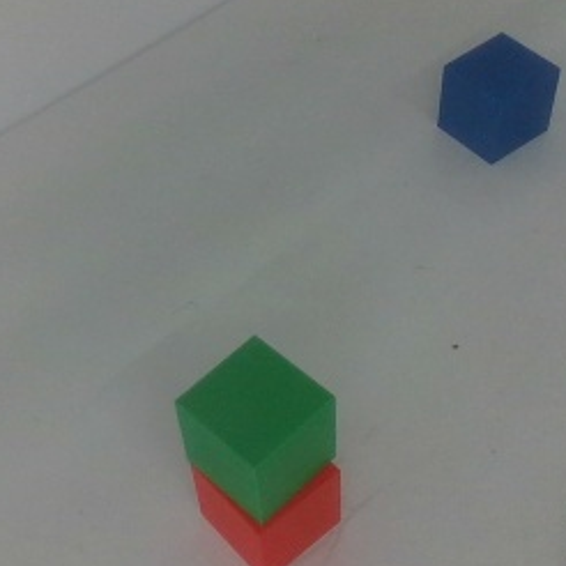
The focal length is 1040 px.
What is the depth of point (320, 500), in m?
0.51
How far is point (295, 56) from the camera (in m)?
0.80
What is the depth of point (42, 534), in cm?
54.6
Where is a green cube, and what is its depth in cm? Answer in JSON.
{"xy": [258, 422], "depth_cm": 44.9}
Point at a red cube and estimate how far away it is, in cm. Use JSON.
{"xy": [272, 521], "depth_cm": 48.4}
